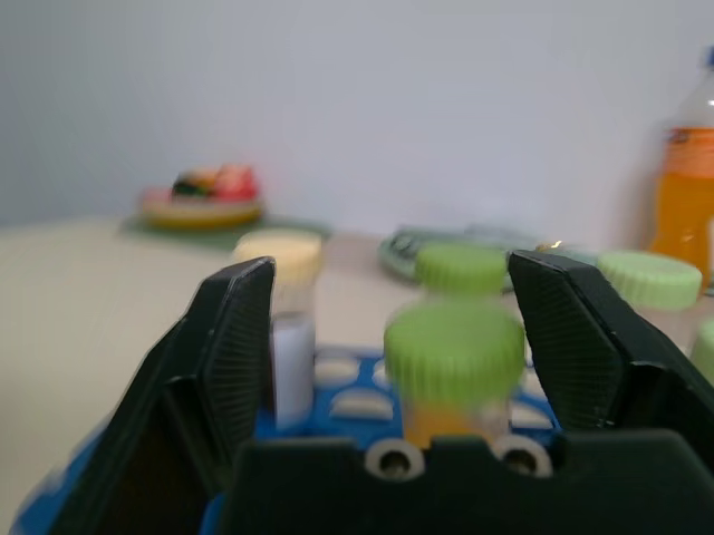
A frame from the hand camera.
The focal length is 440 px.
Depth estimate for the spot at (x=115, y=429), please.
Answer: 5.8 centimetres
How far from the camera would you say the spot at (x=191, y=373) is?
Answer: 6.1 centimetres
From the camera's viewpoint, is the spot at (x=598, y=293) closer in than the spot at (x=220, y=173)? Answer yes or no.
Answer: Yes
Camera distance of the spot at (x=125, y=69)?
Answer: 84.4 centimetres
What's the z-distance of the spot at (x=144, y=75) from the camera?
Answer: 83.4 centimetres
